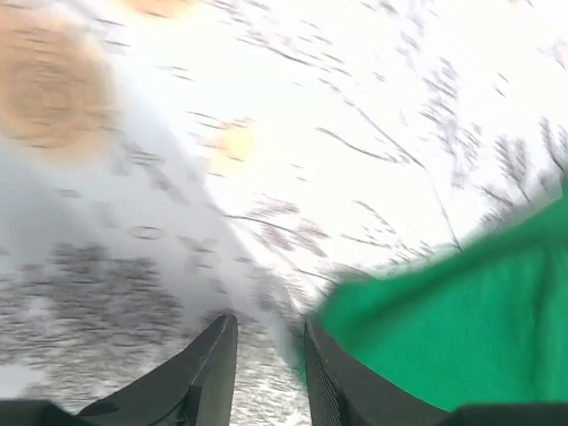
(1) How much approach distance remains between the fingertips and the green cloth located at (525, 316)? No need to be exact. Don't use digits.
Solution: three centimetres
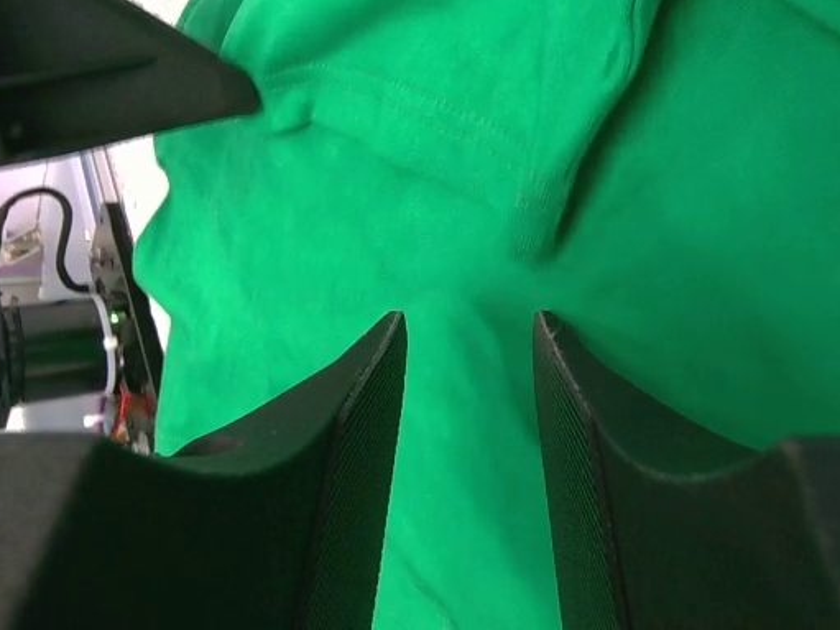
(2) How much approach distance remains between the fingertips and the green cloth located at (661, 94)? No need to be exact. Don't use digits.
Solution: two centimetres
